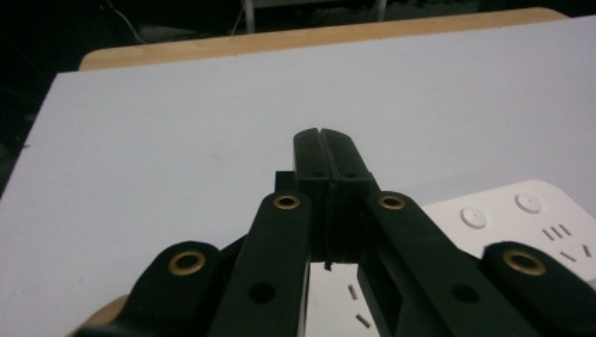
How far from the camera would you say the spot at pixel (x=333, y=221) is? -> roughly 86 mm
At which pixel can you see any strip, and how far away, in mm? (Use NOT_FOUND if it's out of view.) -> (x=519, y=216), 192 mm
